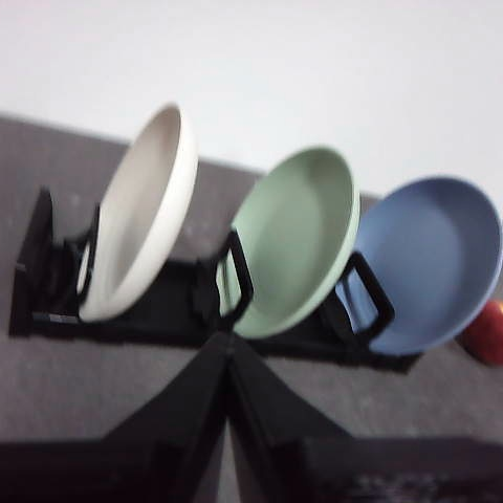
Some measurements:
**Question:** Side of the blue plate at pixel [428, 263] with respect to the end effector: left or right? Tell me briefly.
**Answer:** Right!

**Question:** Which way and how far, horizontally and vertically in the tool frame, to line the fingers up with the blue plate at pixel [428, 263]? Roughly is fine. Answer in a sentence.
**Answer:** It's 0.21 metres to the right and 0.12 metres down.

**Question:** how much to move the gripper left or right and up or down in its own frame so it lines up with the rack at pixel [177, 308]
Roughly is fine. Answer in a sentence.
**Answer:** The sideways and vertical offset from the gripper's axis to the rack at pixel [177, 308] is 0.05 metres to the left and 0.15 metres down.

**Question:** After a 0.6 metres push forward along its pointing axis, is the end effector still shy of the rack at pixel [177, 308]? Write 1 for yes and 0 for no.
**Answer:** 0

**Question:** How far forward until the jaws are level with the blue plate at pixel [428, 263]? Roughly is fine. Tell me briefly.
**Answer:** Roughly 0.36 metres.

